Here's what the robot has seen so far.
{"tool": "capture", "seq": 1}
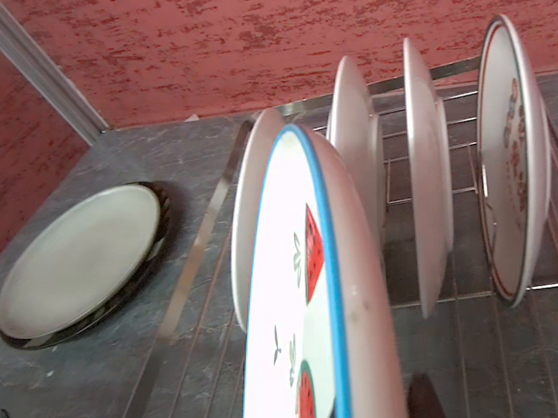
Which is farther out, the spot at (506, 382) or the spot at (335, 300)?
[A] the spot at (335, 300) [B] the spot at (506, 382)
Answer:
[B]
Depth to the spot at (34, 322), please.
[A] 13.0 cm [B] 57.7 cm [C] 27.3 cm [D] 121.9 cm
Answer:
[B]
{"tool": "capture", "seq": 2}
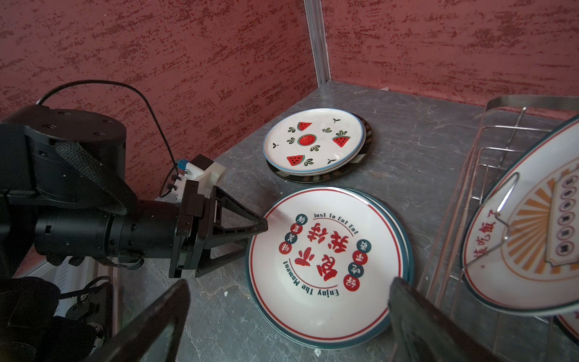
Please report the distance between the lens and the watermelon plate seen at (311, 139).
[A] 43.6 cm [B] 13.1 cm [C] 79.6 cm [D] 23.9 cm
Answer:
[A]
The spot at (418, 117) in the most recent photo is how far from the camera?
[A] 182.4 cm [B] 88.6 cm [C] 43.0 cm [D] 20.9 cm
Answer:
[C]
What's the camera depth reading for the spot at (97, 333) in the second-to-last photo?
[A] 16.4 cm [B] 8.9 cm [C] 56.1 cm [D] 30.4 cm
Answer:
[C]
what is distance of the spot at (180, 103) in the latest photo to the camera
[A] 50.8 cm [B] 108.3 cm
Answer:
[A]
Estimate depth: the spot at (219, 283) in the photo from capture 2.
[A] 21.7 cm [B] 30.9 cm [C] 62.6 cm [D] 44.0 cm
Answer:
[B]
